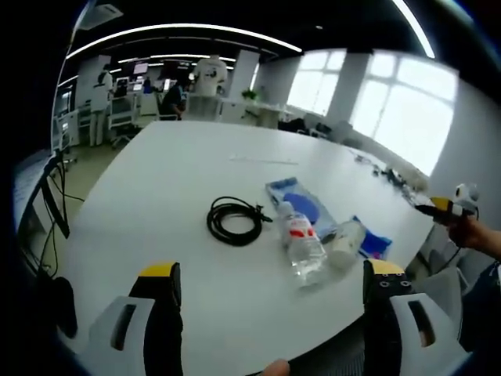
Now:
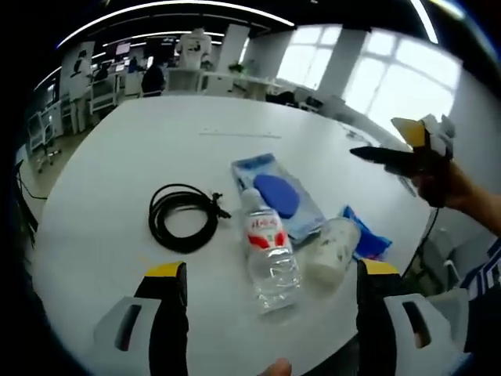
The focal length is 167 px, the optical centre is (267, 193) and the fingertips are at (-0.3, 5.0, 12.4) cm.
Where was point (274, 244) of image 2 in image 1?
[307, 235]
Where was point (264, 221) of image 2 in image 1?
[299, 221]
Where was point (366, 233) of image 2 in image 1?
[370, 234]
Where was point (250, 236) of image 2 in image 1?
[290, 230]
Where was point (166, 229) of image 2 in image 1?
[223, 228]
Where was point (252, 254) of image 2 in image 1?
[292, 243]
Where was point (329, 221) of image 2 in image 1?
[342, 224]
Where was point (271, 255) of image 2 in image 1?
[307, 242]
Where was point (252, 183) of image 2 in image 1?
[282, 199]
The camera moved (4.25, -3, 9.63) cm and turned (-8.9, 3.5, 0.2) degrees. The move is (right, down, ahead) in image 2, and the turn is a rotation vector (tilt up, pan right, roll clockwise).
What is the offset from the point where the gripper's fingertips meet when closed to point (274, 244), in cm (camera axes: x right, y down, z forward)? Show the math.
In image 1: (307, 235)
Lens distortion: small
Corrected for the turn = (307, 235) rotated by (8.9, -3.5, -0.2) degrees = (296, 208)
Shift in y = 208 - 244 = -36 px
Pixels from centre = 208 - 193 = 15 px
Depth = (focal length * move down - pixels from centre * move ahead) / shift = (167 * (-3) - 15 * 9.63) / (-36) = (-501 - 144.45) / (-36) = -645.45 / (-36) = 17.9 cm
Right of the camera = (x - centre x) * depth / focal length = (274 - 267) * 17.9 / 167 = 0.8 cm
Down from the camera = (y - centre y) * depth / focal length = (244 - 193) * 17.9 / 167 = 5.5 cm
Offset = (right, down, depth) - fingertips = (0.8, 5.5, 17.9) - (-0.3, 5.0, 12.4) = (1.1, 0.5, 5.5) cm
Would closing now pinch that exact spot? no
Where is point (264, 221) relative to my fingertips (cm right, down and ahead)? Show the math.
In image 1: (299, 221)
Lens distortion: small
Corrected for the turn = (299, 221) rotated by (8.9, -3.5, -0.2) degrees = (288, 195)
Shift in y = 195 - 221 = -26 px
Pixels from centre = 195 - 193 = 2 px
Depth = (focal length * move down - pixels from centre * move ahead) / shift = (167 * (-3) - 2 * 9.63) / (-26) = (-501 - 19.26) / (-26) = -520.26 / (-26) = 20.0 cm
Right of the camera = (x - centre x) * depth / focal length = (264 - 267) * 20.0 / 167 = -0.4 cm
Down from the camera = (y - centre y) * depth / focal length = (221 - 193) * 20.0 / 167 = 3.4 cm
Offset = (right, down, depth) - fingertips = (-0.4, 3.4, 20.0) - (-0.3, 5.0, 12.4) = (-0.1, -1.6, 7.6) cm
Would closing now pinch that exact spot? no
